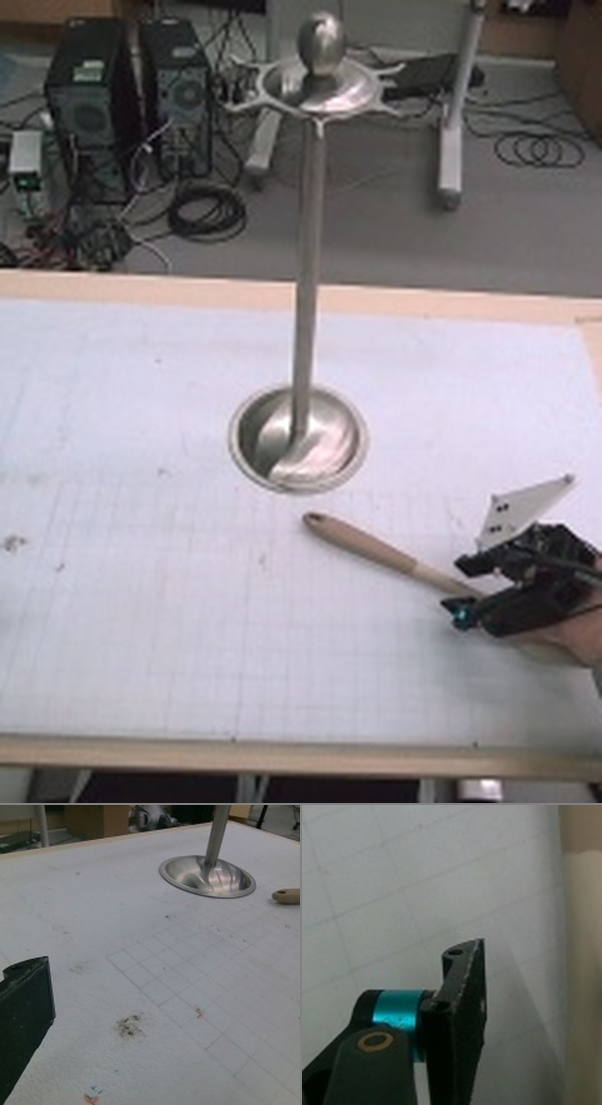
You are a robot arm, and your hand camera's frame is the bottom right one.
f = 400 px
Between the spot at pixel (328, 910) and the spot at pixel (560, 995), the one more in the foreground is the spot at pixel (560, 995).
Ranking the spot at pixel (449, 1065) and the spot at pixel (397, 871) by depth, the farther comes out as the spot at pixel (397, 871).
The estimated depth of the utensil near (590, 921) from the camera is 121 millimetres.
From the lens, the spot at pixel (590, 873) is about 126 millimetres away.
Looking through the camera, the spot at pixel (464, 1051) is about 76 millimetres away.
